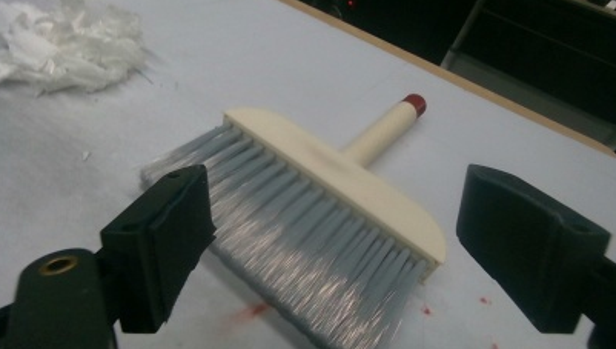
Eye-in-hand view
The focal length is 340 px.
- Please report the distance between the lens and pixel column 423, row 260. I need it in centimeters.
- Depth: 17.6 cm.
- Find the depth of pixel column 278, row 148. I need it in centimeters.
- 20.7 cm.
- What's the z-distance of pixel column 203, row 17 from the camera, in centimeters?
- About 38.2 cm.
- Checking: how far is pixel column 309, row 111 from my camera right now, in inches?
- I'd say 11.4 in.
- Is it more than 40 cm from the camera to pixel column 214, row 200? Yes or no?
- No
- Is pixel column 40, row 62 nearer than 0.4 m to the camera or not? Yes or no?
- Yes
